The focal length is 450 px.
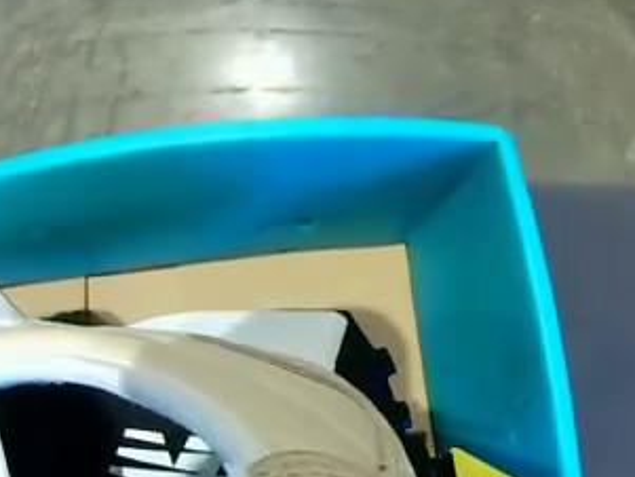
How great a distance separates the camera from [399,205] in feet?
0.73

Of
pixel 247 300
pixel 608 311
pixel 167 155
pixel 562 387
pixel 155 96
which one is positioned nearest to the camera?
pixel 562 387

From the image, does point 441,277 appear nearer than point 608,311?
Yes

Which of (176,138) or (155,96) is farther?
(155,96)

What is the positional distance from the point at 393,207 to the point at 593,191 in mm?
226

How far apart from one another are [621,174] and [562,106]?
1.078 feet

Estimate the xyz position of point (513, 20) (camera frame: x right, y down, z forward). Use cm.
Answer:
(71.4, -88.9, 148.0)

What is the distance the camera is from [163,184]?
0.560 ft

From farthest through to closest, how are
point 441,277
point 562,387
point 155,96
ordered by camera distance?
point 155,96, point 441,277, point 562,387

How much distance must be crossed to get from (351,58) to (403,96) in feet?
0.69

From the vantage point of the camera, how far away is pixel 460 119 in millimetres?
1291

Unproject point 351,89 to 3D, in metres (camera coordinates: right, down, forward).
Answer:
(0.086, -0.448, 1.285)

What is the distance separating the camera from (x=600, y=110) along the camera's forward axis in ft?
4.56

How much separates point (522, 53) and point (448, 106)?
17.80 inches

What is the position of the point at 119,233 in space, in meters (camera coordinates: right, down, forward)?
(-0.101, -0.005, 0.209)

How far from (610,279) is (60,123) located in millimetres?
1423

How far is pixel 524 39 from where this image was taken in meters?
1.45

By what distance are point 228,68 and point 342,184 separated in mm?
1228

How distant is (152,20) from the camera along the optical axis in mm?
1323

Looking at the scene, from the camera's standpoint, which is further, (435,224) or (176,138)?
(435,224)

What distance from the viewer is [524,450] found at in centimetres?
14.6

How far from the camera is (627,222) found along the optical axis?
1.058 ft

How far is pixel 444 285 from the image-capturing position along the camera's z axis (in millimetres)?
225
